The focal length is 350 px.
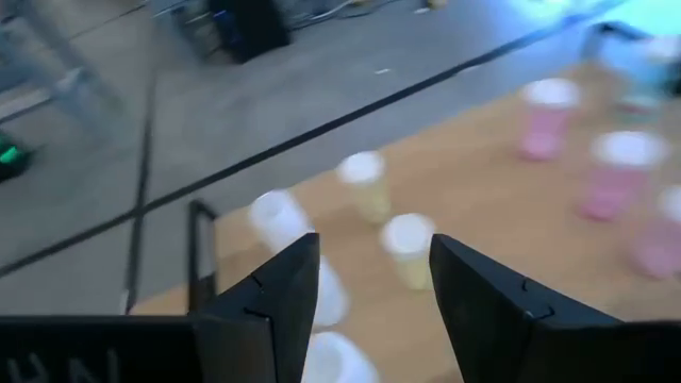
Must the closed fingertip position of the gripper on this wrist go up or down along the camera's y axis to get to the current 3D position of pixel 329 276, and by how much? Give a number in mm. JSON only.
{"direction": "down", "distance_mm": 33}

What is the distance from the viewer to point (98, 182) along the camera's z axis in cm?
221.0

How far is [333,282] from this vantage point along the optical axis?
0.224 metres

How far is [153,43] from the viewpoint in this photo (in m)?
3.324

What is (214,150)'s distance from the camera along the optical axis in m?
2.062

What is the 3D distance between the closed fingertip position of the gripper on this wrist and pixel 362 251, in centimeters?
16.2

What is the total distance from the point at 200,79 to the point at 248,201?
146.7 centimetres

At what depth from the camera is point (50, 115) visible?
285.6 cm

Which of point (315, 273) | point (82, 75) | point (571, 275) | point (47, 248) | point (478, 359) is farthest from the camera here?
point (82, 75)

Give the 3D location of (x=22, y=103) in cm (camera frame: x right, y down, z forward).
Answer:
(-238.9, -67.8, 253.8)

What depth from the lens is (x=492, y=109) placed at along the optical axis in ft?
1.060

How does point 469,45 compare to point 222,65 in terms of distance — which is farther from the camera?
point 222,65

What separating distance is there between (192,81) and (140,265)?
63.41 inches

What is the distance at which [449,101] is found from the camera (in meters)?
1.801

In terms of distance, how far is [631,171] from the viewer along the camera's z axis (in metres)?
0.195

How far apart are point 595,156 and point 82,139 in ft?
10.571

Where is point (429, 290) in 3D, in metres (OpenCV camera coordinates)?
(0.059, 0.066, 0.237)

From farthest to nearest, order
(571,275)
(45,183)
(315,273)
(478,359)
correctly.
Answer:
(45,183) > (571,275) > (315,273) > (478,359)

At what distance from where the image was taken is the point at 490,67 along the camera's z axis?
74.11 inches

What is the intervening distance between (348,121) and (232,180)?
0.707m

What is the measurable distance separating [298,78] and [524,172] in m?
2.220

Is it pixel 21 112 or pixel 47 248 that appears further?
pixel 21 112

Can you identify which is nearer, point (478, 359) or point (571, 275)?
point (478, 359)

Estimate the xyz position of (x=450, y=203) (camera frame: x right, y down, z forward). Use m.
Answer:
(0.085, 0.007, 0.274)

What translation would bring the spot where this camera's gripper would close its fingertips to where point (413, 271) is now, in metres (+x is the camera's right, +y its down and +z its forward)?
(0.034, 0.030, 0.108)

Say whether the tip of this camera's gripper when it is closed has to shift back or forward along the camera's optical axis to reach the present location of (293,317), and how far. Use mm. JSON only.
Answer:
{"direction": "back", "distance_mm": 32}

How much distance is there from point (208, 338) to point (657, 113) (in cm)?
36.2
